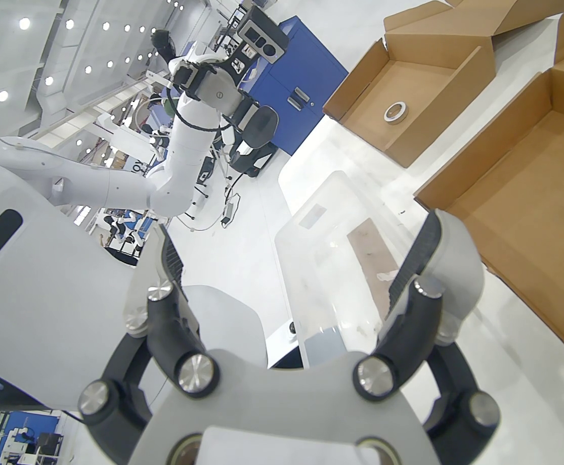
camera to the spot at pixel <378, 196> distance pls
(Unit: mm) From the lens, the spot at pixel <378, 196> is about 459 mm away.
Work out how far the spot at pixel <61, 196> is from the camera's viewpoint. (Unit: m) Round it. The camera is separated from the spot at pixel <61, 196> by 0.46 m.
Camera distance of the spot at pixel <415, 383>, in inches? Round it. The camera sees the spot at pixel <415, 383> at a depth of 12 in.
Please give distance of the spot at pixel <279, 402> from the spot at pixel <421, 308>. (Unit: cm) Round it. The distance from the spot at pixel <279, 402> to the spot at pixel <421, 308> is 5 cm.
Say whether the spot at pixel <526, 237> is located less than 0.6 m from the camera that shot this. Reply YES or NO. YES
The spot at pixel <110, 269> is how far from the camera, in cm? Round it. In camera coordinates, the spot at pixel <110, 269> has a depth of 38 cm.
